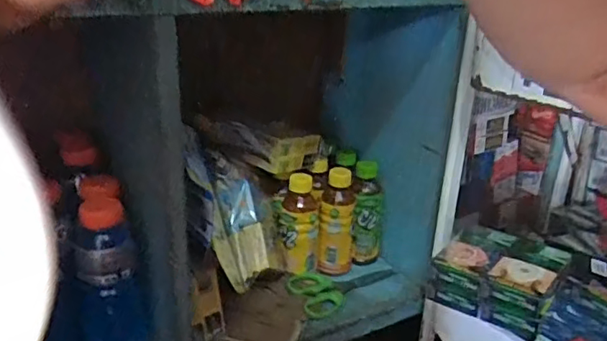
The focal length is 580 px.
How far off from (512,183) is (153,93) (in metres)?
0.542

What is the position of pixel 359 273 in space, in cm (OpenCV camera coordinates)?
(8.1, 14.9, 83.7)

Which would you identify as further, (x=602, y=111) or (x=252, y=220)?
(x=252, y=220)

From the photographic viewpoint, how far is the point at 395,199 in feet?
2.694

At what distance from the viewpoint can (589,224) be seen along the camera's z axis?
750mm

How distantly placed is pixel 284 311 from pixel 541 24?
55.1cm

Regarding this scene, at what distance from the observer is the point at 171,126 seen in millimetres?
527

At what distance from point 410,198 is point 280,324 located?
10.10 inches

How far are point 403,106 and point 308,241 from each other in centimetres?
21.9

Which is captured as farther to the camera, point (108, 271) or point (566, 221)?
point (566, 221)

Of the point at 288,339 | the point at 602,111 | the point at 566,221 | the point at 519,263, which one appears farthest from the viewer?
the point at 566,221

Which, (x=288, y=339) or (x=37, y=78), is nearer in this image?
(x=37, y=78)

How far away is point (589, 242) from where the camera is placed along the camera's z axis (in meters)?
0.690

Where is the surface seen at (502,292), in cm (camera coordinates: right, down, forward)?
(19.2, 11.8, 55.4)

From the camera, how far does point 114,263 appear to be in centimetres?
57.8

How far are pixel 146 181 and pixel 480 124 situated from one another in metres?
0.409

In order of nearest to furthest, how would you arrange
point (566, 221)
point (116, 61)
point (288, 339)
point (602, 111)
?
point (602, 111), point (116, 61), point (288, 339), point (566, 221)

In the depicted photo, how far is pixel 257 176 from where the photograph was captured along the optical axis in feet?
2.586

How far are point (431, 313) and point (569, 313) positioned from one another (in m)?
0.172

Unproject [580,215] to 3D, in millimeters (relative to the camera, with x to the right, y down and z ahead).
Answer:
(363, 59, 750)

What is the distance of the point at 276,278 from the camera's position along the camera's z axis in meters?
0.758

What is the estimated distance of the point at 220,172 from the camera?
72.0 centimetres

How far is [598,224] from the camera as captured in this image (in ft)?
2.447
